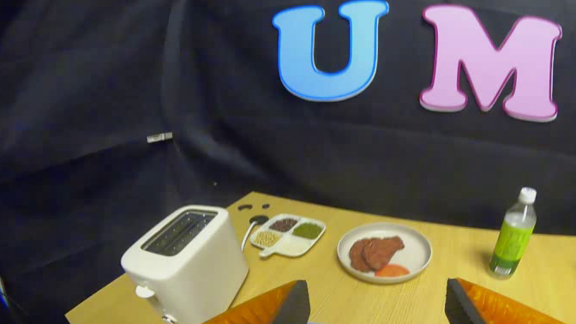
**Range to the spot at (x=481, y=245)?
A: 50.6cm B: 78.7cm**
A

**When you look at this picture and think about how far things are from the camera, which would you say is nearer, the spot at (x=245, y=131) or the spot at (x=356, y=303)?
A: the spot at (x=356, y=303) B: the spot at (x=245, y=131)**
A

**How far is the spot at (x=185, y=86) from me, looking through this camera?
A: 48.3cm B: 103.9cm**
B

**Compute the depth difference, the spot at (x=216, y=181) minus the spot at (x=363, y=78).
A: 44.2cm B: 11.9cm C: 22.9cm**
A

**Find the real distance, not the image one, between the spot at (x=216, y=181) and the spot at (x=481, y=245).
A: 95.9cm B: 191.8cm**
A

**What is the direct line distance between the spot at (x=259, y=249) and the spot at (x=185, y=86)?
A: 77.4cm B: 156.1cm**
A

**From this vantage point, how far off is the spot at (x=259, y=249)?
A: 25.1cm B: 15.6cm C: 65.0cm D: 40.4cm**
C

